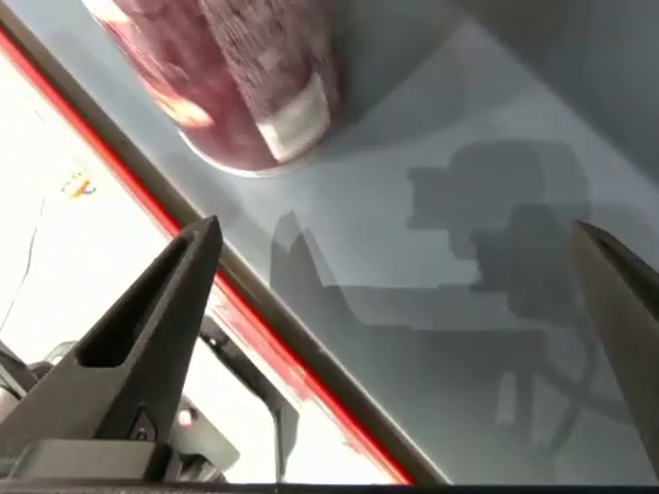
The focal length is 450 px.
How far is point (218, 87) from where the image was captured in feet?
0.386

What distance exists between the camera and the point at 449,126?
19.0cm

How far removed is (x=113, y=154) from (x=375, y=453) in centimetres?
16.5

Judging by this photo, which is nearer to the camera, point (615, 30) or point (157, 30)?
point (157, 30)

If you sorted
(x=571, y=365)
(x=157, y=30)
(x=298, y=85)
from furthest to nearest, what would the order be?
(x=571, y=365), (x=298, y=85), (x=157, y=30)

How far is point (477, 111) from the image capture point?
19.0cm

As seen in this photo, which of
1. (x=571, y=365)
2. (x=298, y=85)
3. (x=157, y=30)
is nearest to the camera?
(x=157, y=30)

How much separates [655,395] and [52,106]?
23.7cm

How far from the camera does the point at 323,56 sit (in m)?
0.139

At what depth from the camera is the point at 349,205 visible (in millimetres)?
188

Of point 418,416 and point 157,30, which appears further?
point 418,416

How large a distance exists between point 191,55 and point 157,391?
73 mm

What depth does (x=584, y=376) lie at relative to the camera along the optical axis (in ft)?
0.556

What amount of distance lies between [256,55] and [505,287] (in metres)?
0.128

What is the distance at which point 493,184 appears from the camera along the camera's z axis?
0.185 meters

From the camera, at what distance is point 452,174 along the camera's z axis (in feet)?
0.613

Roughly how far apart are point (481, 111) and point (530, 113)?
0.85 inches

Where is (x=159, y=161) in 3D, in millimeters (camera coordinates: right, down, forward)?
(-71, -36, 194)

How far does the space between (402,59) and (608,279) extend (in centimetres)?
13.8

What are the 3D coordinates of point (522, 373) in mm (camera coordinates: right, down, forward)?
(76, 50, 172)

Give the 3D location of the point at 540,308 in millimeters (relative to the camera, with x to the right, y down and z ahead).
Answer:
(85, 25, 175)

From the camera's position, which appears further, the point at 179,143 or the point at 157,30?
the point at 179,143

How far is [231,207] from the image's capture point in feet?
0.622
